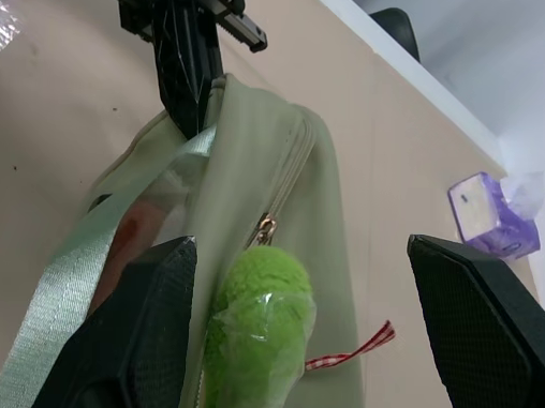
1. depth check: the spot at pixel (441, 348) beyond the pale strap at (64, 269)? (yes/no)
No
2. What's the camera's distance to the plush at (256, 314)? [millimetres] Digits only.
102
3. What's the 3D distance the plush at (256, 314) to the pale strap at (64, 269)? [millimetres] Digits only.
57
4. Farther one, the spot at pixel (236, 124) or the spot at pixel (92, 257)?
spot at pixel (236, 124)
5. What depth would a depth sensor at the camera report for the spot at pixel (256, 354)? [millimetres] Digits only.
100
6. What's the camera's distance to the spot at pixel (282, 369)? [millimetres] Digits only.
101
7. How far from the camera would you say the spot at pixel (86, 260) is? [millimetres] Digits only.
118
